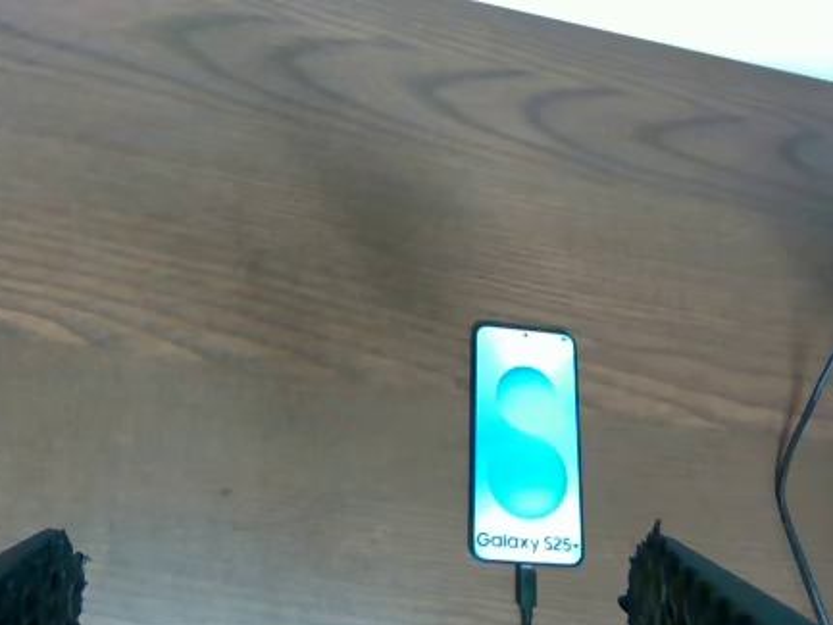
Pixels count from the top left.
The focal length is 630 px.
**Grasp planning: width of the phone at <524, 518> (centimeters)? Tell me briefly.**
The physical width of the phone at <524, 518> comes out to 7.6 cm.

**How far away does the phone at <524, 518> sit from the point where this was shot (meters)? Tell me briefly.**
The depth of the phone at <524, 518> is 0.400 m.

